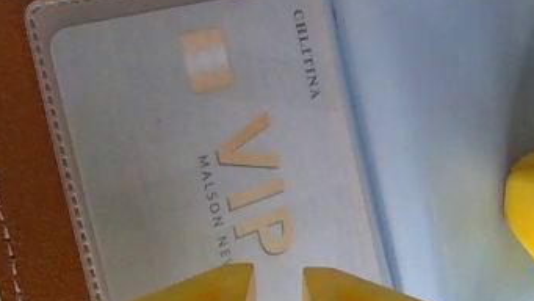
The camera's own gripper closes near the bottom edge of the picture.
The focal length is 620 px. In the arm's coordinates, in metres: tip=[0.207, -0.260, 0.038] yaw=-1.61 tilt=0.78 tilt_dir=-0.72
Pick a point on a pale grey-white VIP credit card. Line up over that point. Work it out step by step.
Pale grey-white VIP credit card: at (193, 146)
Where the gripper would land: (211, 272)
Error right in the picture ≈ -0.004 m
Error up in the picture ≈ 0.022 m
Picture right, in the arm's axes = (cos(yaw), sin(yaw)) = (cos(-1.61), sin(-1.61)) = (-0.039, -0.999)
Picture up, in the arm's axes = (-sin(yaw), cos(yaw)) = (0.999, -0.039)
Move = error right · picture right + error up · picture up = -0.004 · (-0.039, -0.999) + 0.022 · (0.999, -0.039) = (0.022, 0.003) m
Target = tip + move = (0.207, -0.260) + (0.022, 0.003) = (0.229, -0.257) m
Distance to move = √(0.022² + 0.003²) = 0.022 m
Already lined up (within 0.02 m)? 0.022 ≥ 0.02, so no
